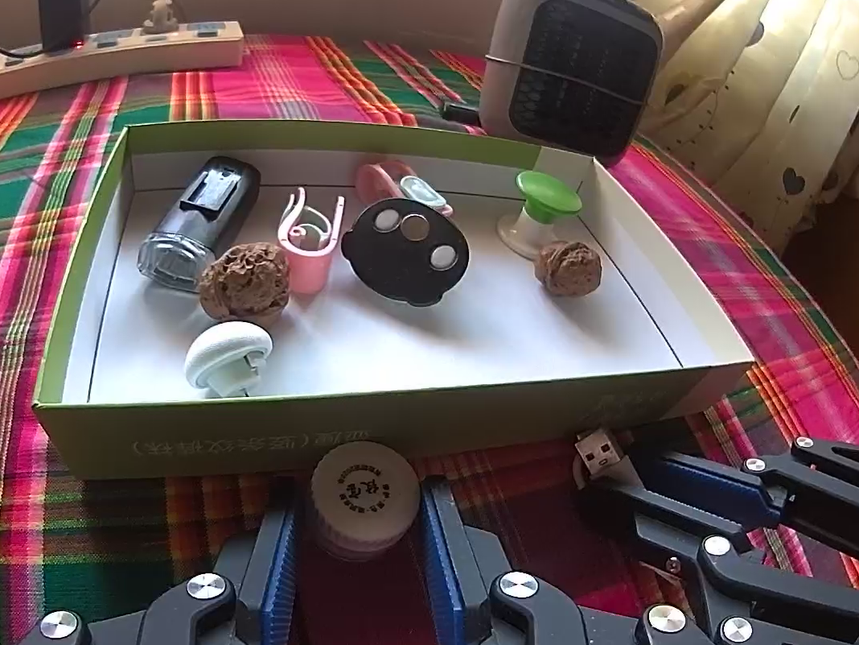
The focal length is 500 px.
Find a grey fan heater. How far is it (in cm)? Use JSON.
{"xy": [571, 72], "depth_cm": 25.2}
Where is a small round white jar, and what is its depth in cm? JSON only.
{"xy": [364, 498], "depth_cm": 11.4}
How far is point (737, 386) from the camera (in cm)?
19.5
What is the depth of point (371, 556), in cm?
11.8
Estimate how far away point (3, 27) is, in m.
0.350
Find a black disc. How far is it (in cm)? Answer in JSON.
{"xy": [404, 253], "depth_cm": 17.5}
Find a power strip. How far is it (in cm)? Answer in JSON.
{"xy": [101, 55], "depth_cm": 29.1}
